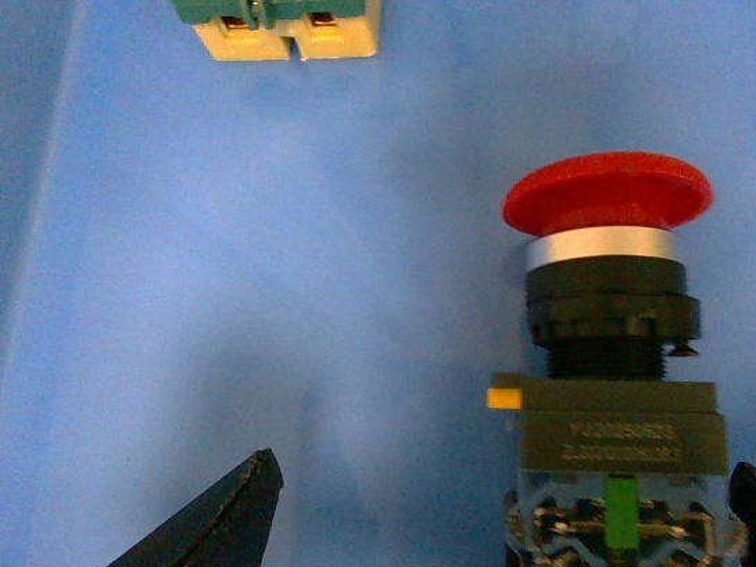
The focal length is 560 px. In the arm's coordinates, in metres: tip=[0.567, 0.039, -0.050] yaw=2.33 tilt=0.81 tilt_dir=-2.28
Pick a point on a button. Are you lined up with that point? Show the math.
Button: pixel (617, 417)
Where the gripper would land if it went straight down: (491, 463)
Error right in the image ~ 0.019 m
Error up in the image ~ 0.005 m
Image right, in the arm's axes = (cos(yaw), sin(yaw)) = (cos(2.33), sin(2.33)) = (-0.688, 0.725)
Image up, in the arm's axes = (-sin(yaw), cos(yaw)) = (-0.725, -0.688)
Move = error right * image right + error up * image up = 0.019 * (-0.688, 0.725) + 0.005 * (-0.725, -0.688) = (-0.017, 0.010) m
Target = tip + move = (0.567, 0.039) + (-0.017, 0.010) = (0.550, 0.049) m
Distance to move = sqrt((-0.017)**2 + 0.010**2) = 0.01972 m
Lined up (within 0.02 m)? 0.01972 < 0.02, so yes
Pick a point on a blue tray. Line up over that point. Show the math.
Blue tray: pixel (251, 277)
Where the gripper would land if it went straight down: (491, 463)
Error right in the image ~ -0.058 m
Error up in the image ~ 0.042 m
Image right, in the arm's axes = (cos(yaw), sin(yaw)) = (cos(2.33), sin(2.33)) = (-0.688, 0.725)
Image up, in the arm's axes = (-sin(yaw), cos(yaw)) = (-0.725, -0.688)
Move = error right * image right + error up * image up = -0.058 * (-0.688, 0.725) + 0.042 * (-0.725, -0.688) = (0.009, -0.071) m
Target = tip + move = (0.567, 0.039) + (0.009, -0.071) = (0.576, -0.032) m
Distance to move = sqrt(0.009**2 + (-0.071)**2) = 0.072 m
Lined up before the move (within 0.02 m)? 0.072 >= 0.02, so no
